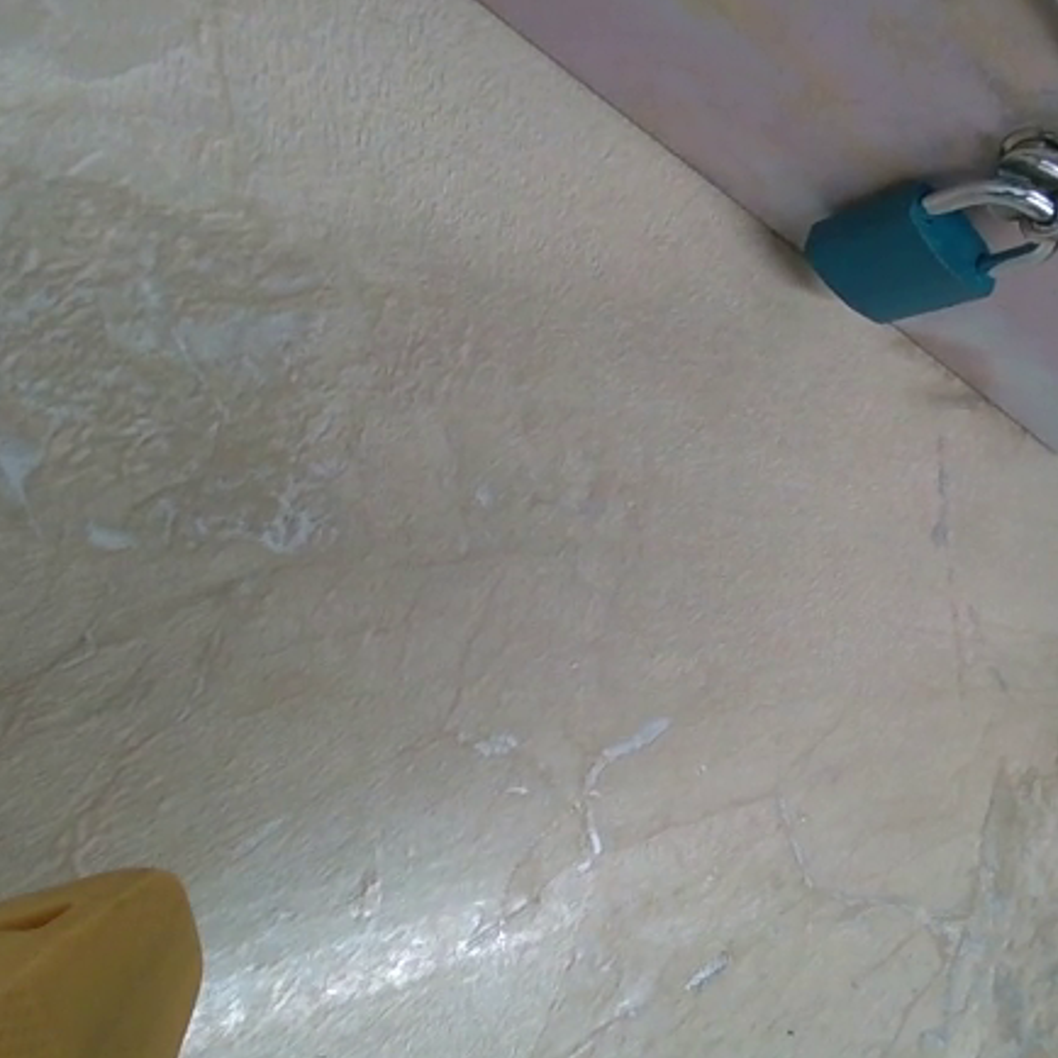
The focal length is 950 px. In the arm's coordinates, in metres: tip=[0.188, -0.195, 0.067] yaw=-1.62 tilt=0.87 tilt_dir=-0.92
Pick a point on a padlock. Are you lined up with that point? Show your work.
Padlock: at (922, 244)
Going straight down, the gripper lands at: (402, 814)
Offset right in the picture ≈ 0.070 m
Offset up in the picture ≈ 0.089 m
Picture right, in the arm's axes = (cos(yaw), sin(yaw)) = (cos(-1.62), sin(-1.62)) = (-0.049, -0.999)
Picture up, in the arm's axes = (-sin(yaw), cos(yaw)) = (0.999, -0.049)
Move = offset right × picture right + offset up × picture up = 0.070 × (-0.049, -0.999) + 0.089 × (0.999, -0.049) = (0.085, -0.074) m
Target = tip + move = (0.188, -0.195) + (0.085, -0.074) = (0.273, -0.269) m
Length of the move = √(0.085² + (-0.074)²) = 0.113 m
Lined up (within 0.02 m)? 0.113 ≥ 0.02, so no
